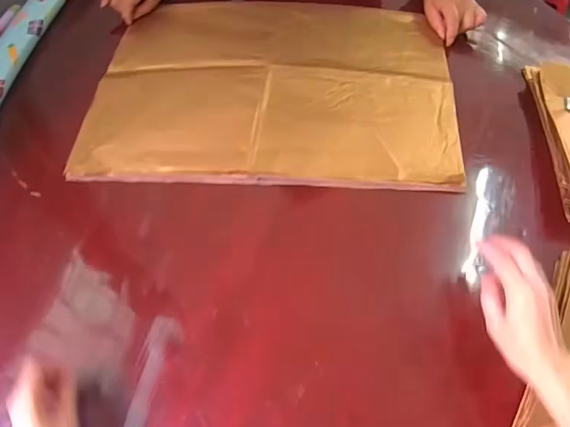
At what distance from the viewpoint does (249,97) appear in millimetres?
576

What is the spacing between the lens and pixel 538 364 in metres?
0.326

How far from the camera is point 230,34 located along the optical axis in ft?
2.111

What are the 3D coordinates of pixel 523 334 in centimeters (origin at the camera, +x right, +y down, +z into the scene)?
(19.9, 10.3, 34.0)

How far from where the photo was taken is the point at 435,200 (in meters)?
0.517

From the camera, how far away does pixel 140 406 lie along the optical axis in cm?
41.0

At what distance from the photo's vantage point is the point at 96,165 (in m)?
0.542

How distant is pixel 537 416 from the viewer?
0.366 metres

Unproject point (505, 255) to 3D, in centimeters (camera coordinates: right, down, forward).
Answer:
(19.9, 3.7, 38.2)

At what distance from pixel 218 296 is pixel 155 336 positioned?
7.8 centimetres

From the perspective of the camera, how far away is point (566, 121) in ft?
1.746

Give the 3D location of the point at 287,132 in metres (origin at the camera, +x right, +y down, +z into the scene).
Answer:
(0.001, -0.099, 0.557)

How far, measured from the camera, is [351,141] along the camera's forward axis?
1.793 ft
